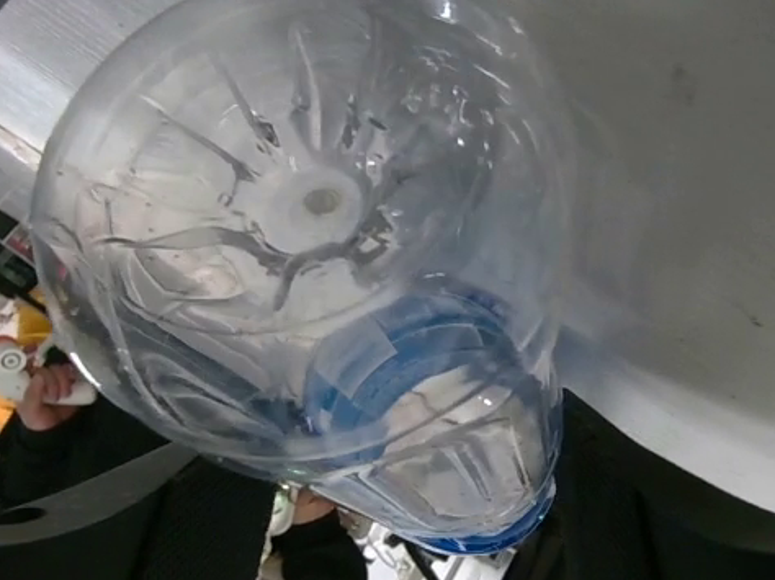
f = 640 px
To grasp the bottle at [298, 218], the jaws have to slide left.
